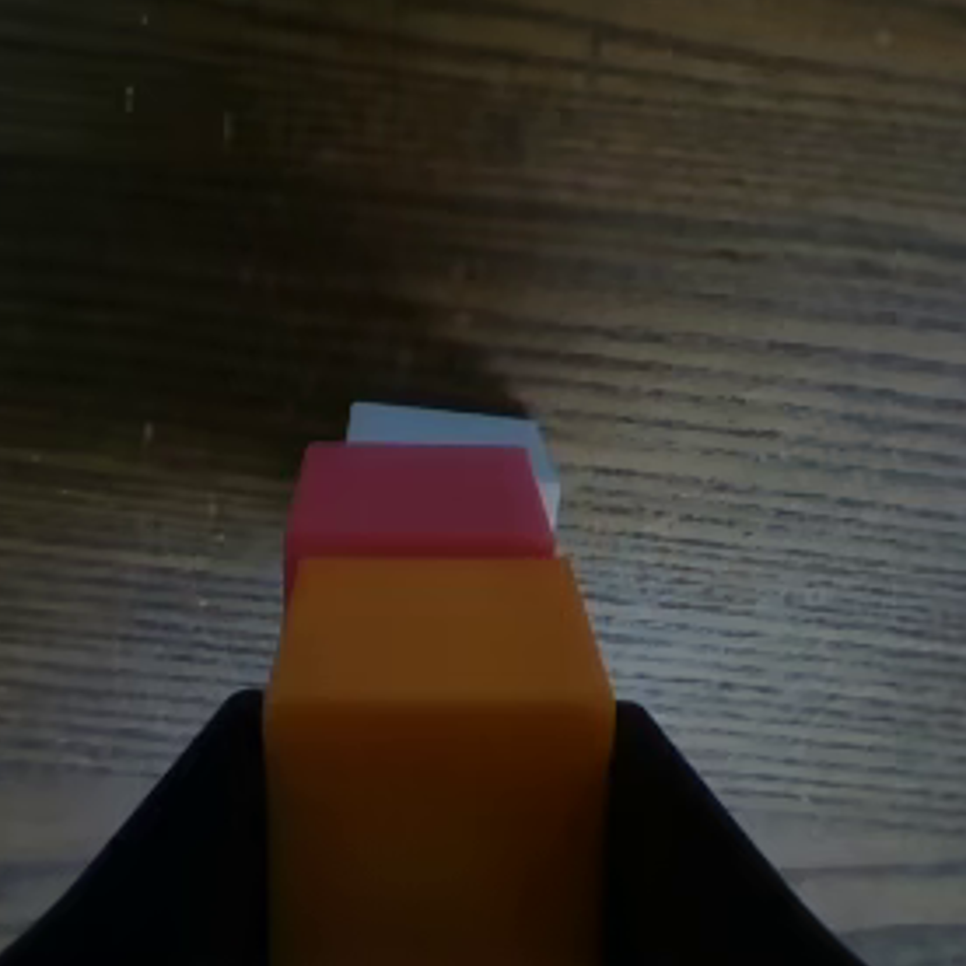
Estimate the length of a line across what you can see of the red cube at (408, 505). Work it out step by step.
Actual size: about 2.6 cm
Opposite edges: (288, 523), (538, 486)
Apparent size = sqrt((538 - 288)^2 + (523 - 486)^2) = 253 px
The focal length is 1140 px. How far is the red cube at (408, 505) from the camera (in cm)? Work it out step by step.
Depth = focal length * actual size / apparent size = 1140 * 2.6 / 253 = 11.7 cm
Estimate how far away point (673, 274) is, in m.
0.155
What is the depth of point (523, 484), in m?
0.117
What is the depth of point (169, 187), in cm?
15.1
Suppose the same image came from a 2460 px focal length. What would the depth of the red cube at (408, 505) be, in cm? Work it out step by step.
Depth = focal length * actual size / apparent size = 2460 * 2.6 / 253 = 25.3 cm
